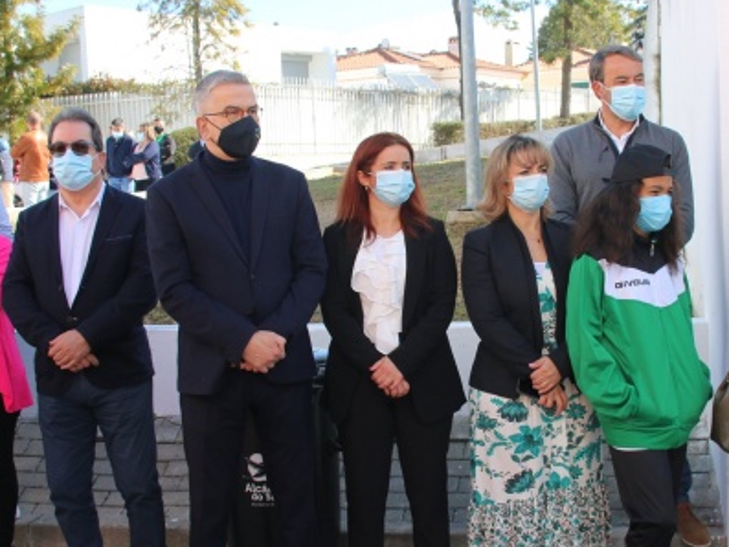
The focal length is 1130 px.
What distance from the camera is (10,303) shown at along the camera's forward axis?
5.33 m

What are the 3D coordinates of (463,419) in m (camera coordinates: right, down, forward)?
(0.58, 0.86, 6.65)

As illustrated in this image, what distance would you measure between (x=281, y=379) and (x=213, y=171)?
911 mm

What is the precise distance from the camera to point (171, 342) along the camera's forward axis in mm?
7332

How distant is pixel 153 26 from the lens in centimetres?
2734

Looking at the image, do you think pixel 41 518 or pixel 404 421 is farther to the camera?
pixel 41 518

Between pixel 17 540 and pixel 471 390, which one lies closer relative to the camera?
pixel 471 390

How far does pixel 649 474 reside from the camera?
439cm

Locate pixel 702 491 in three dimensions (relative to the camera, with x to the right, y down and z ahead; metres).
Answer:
(1.76, 1.14, 5.78)

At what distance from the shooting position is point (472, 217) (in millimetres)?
12896

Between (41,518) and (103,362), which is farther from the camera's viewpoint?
(41,518)

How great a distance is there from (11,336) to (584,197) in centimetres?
296

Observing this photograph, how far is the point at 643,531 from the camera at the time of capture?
4.42 m

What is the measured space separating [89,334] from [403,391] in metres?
1.46

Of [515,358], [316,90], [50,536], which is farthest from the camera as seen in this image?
[316,90]

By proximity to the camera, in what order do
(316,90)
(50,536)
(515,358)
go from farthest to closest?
(316,90), (50,536), (515,358)

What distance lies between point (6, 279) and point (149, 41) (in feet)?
76.2

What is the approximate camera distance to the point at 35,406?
756 centimetres

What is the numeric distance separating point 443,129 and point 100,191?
29096 mm

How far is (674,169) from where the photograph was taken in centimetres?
506

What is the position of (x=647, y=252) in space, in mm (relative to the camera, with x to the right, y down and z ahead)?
(1148, -87, 4538)

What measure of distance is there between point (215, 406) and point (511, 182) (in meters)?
1.54

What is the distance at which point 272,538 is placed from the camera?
17.2 feet
